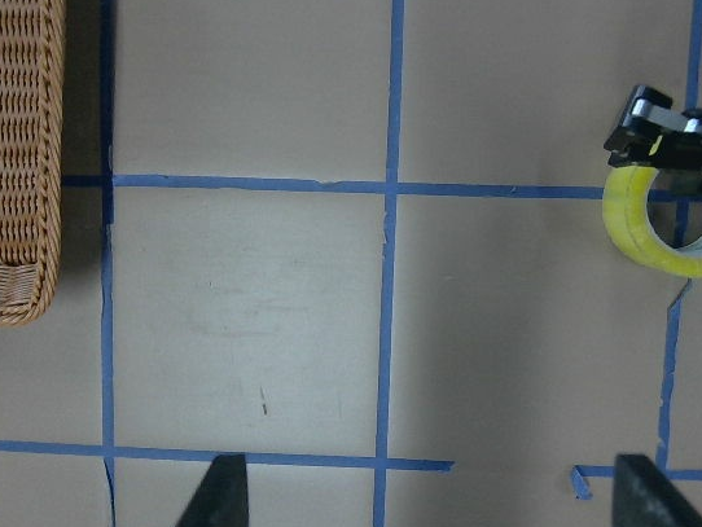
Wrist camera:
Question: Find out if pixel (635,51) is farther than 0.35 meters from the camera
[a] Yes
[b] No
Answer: a

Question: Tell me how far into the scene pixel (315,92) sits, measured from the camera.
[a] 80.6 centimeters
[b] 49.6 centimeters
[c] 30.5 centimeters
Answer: b

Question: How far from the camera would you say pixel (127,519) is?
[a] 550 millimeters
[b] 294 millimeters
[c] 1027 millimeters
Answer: a

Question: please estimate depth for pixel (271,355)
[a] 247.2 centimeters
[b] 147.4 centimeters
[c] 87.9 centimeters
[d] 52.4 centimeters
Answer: d

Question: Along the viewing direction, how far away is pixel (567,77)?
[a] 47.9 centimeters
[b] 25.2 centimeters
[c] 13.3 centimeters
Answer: a

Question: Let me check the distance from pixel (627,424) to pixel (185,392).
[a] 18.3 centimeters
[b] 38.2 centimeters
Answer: b

